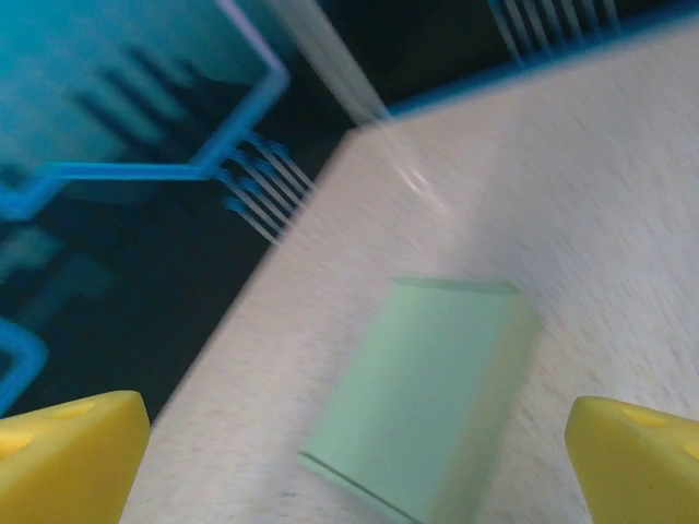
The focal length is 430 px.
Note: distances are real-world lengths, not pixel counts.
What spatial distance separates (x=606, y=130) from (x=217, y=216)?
0.44 metres

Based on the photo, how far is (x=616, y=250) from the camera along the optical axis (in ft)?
0.92

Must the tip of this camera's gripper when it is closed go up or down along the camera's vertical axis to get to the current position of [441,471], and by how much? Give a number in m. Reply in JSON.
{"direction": "down", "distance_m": 0.074}

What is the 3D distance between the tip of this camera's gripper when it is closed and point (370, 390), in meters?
0.19

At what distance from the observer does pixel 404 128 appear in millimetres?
605

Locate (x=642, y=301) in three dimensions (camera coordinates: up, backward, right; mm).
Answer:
(-24, -250, 174)

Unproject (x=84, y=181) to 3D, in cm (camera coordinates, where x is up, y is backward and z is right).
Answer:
(8.6, -45.7, -28.7)

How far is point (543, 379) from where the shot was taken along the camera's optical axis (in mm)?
257

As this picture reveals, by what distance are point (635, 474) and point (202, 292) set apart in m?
0.53

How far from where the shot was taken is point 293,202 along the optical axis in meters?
0.64

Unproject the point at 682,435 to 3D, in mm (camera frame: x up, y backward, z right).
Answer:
(-29, -71, 56)

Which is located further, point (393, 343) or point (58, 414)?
point (393, 343)

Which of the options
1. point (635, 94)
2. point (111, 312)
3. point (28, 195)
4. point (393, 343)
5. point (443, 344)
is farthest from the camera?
point (111, 312)

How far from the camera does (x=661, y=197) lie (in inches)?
11.27

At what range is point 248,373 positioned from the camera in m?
0.45

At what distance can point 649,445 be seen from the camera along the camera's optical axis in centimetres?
6.9

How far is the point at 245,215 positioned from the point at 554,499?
48.1 cm

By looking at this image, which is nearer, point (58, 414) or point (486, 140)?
point (58, 414)

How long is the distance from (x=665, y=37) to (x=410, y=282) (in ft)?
1.11

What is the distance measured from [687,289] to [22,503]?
0.30 meters

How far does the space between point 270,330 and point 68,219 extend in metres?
0.24

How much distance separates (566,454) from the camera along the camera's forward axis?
0.733 feet

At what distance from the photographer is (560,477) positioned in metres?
0.22

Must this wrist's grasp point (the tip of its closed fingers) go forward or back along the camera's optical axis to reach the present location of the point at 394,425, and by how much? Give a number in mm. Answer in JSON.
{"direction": "forward", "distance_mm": 157}

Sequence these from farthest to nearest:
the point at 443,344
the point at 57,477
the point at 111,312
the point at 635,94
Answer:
the point at 111,312, the point at 635,94, the point at 443,344, the point at 57,477

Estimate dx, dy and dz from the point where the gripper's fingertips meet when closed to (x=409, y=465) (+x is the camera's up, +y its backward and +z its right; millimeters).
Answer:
(-77, -136, 31)

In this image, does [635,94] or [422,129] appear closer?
[635,94]
